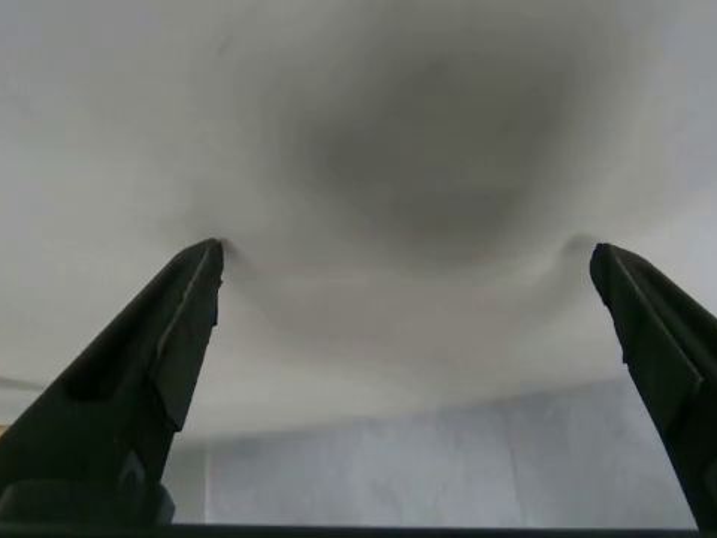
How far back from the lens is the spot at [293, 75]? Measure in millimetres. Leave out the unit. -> 115
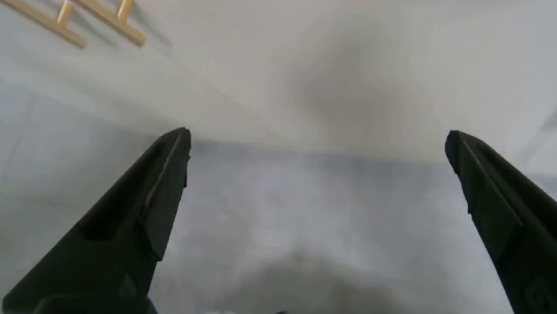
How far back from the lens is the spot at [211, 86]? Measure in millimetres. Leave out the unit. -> 504
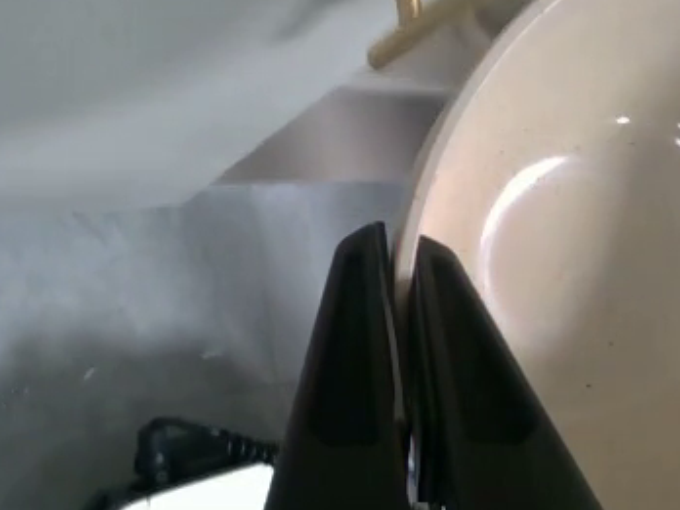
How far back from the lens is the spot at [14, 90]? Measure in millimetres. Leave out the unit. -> 326
